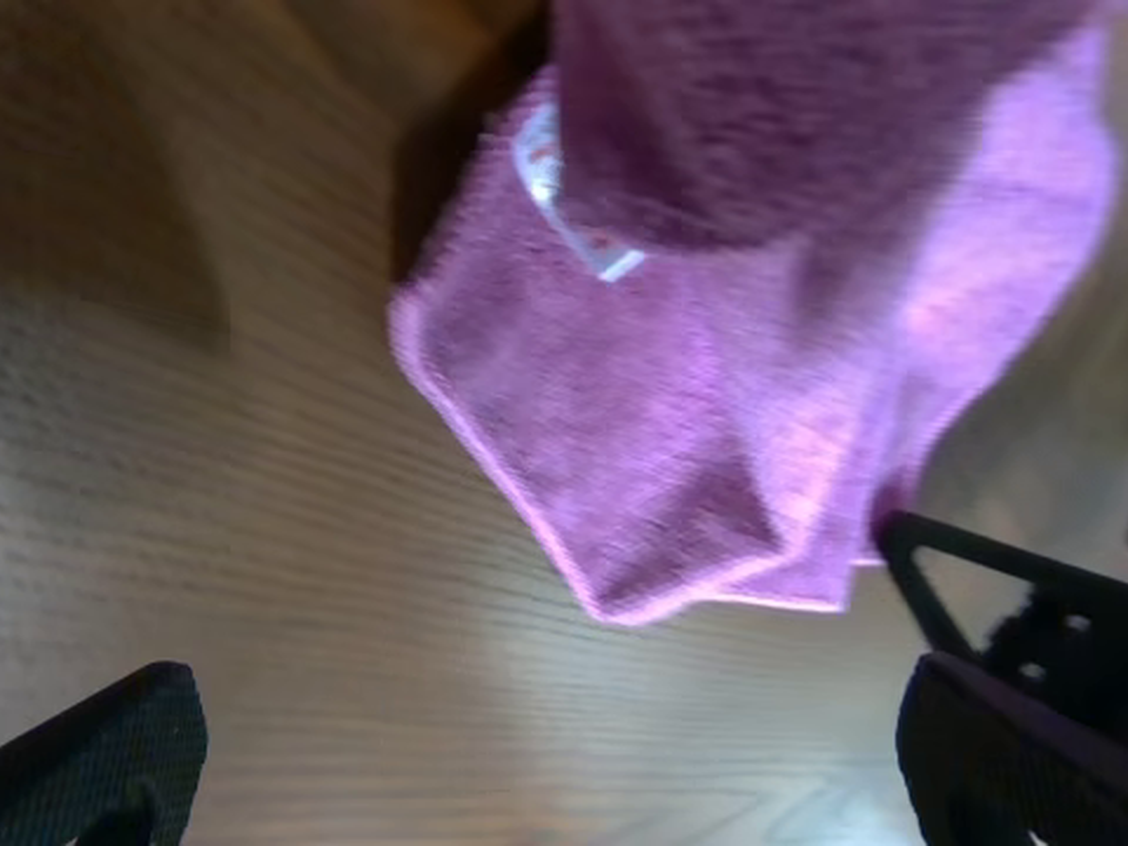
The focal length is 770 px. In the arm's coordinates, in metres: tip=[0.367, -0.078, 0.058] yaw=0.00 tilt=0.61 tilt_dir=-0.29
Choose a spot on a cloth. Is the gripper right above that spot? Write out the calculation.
Cloth: at (842, 153)
Going straight down, the gripper lands at: (323, 422)
Error right in the image ≈ 0.046 m
Error up in the image ≈ 0.058 m
Image right, in the arm's axes = (cos(yaw), sin(yaw)) = (cos(0.00), sin(0.00)) = (1.000, 0.000)
Image up, in the arm's axes = (-sin(yaw), cos(yaw)) = (0.000, 1.000)
Move = error right × image right + error up × image up = 0.046 × (1.000, 0.000) + 0.058 × (0.000, 1.000) = (0.046, 0.058) m
Target = tip + move = (0.367, -0.078) + (0.046, 0.058) = (0.413, -0.020) m
Length of the move = √(0.046² + 0.058²) = 0.074 m
Lined up (within 0.02 m)? 0.074 ≥ 0.02, so no
